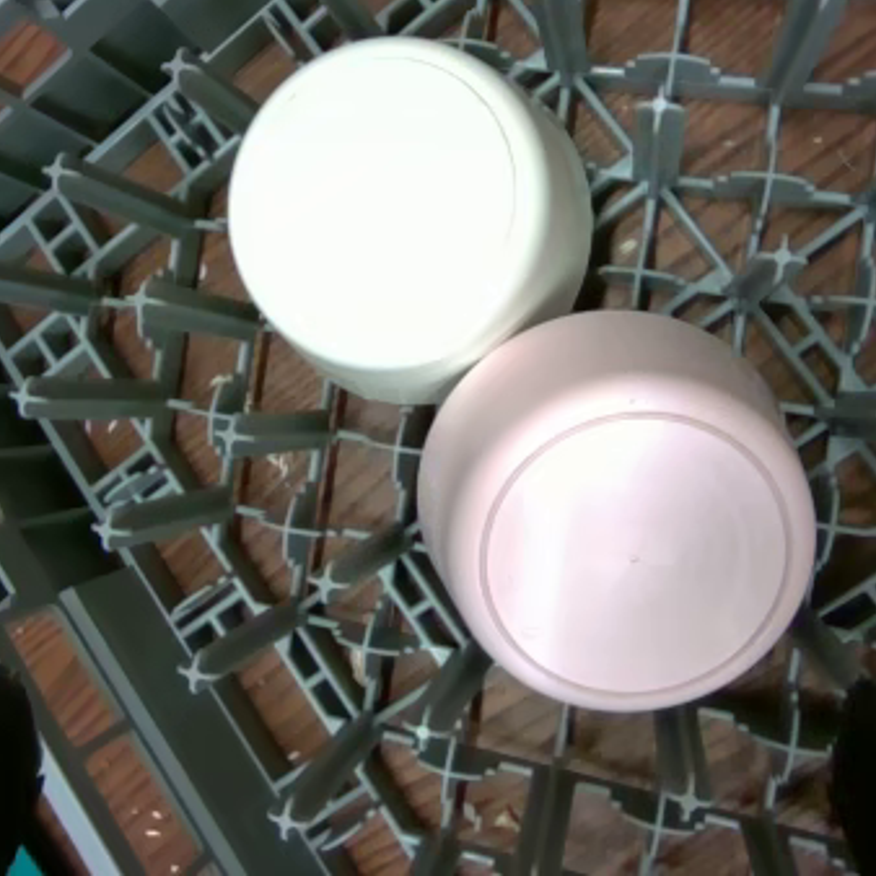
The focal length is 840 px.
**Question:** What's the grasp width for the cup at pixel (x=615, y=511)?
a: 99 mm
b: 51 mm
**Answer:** a

